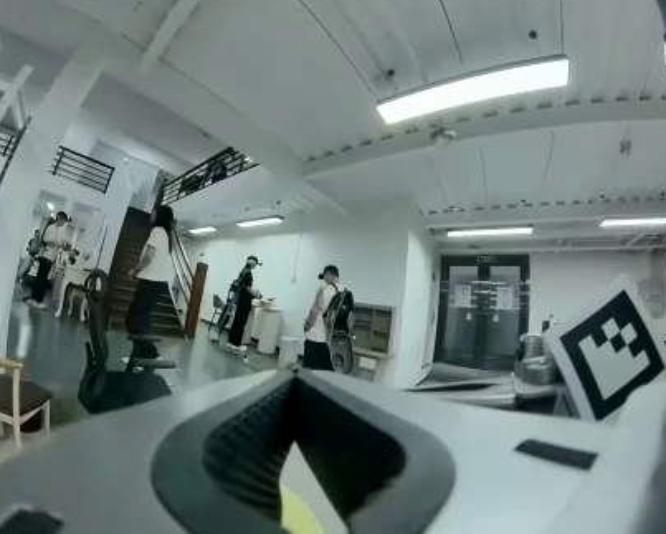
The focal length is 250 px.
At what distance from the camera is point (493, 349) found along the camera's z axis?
14.792ft

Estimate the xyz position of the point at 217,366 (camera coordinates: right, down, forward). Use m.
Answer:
(-1.272, 1.147, 2.522)

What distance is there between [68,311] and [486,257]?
7.25m

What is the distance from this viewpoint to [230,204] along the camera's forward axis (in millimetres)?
4067

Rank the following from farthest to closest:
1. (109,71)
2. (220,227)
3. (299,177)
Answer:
(220,227), (299,177), (109,71)

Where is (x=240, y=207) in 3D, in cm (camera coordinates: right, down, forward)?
(-166.6, -108.5, 421.6)

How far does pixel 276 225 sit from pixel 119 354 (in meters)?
3.21

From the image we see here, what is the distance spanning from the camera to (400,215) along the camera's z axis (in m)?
3.30

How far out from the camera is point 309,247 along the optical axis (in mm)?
3917

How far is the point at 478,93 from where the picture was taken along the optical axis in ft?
3.76

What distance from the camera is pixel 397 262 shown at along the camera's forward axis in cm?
319.9

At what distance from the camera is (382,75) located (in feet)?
4.92

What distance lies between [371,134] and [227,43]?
144.8 cm

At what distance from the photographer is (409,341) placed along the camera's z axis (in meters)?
3.33

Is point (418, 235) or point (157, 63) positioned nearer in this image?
point (157, 63)

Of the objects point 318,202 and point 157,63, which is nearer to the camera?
point 157,63

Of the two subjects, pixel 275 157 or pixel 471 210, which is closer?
pixel 275 157

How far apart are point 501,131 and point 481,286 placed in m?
3.86

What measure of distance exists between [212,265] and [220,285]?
23.15 inches

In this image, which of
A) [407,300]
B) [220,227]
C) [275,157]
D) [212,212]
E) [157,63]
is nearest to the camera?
[157,63]

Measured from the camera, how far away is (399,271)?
3.16m

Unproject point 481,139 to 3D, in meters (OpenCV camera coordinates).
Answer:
(1.241, -1.004, 1.786)

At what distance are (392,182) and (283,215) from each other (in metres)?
2.07
